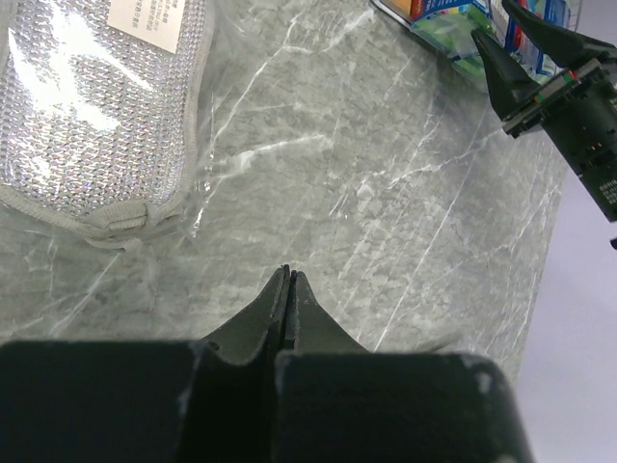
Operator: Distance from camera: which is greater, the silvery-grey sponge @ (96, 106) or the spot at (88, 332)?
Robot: The spot at (88, 332)
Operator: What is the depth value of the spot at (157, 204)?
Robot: Around 189mm
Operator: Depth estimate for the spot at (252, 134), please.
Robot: Around 283mm
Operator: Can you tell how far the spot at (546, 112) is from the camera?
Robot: Around 319mm
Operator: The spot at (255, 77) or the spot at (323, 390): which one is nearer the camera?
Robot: The spot at (323, 390)
